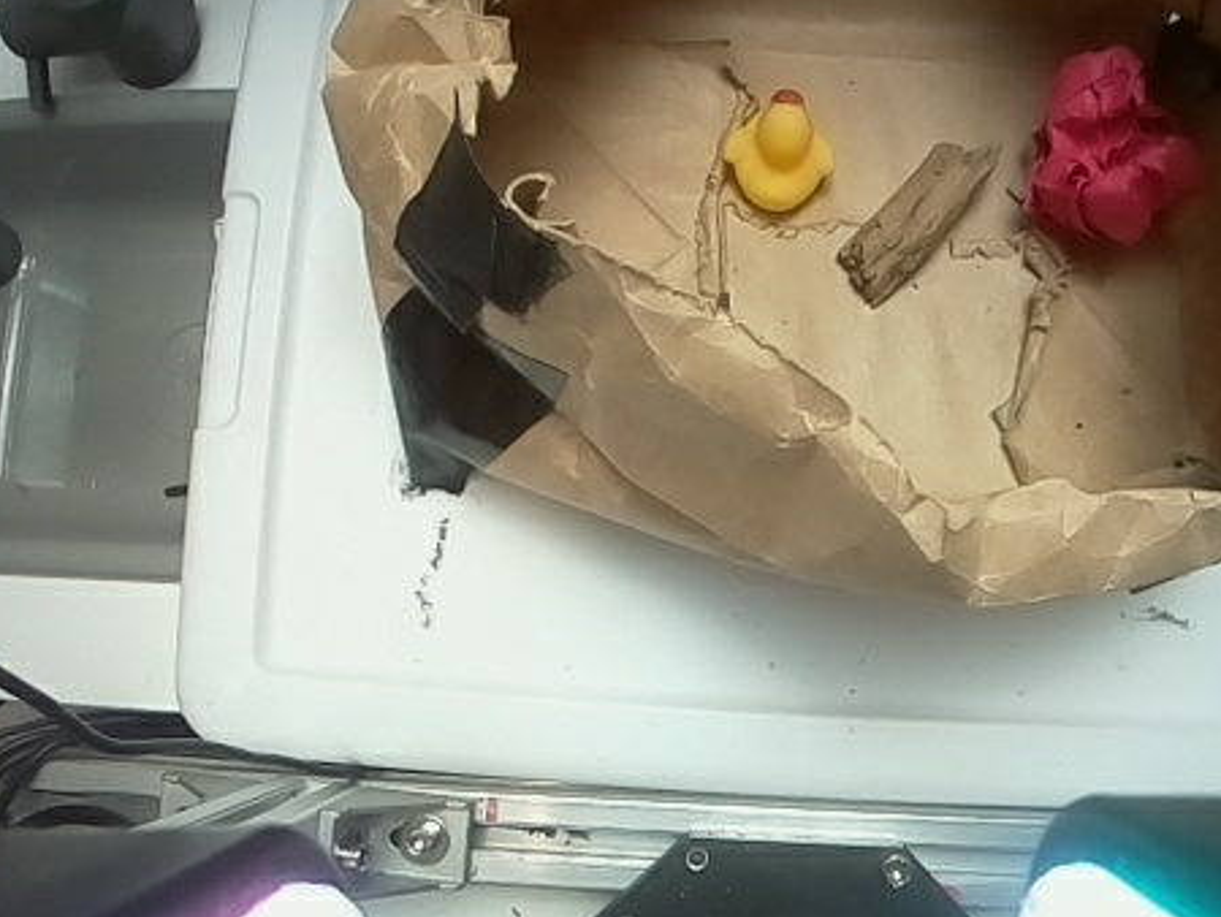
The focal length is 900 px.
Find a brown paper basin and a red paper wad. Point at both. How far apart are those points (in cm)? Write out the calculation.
Brown paper basin: pixel (733, 421), depth ~ 17.2 cm
Red paper wad: pixel (1113, 147), depth ~ 25.7 cm
Difference in the image plane ~ 15.4 cm
Depth difference = 25.7 - 17.2 = 8.5 cm
Total distance = sqrt(difference in the image plane**2 + depth difference**2) = sqrt(15.4**2 + 8.5**2) = 17.6 cm
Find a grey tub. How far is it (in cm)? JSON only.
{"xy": [28, 364], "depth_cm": 35.2}
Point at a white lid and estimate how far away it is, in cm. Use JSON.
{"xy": [788, 666], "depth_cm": 28.6}
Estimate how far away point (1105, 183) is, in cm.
25.5
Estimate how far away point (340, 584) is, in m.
0.294
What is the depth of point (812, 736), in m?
0.284
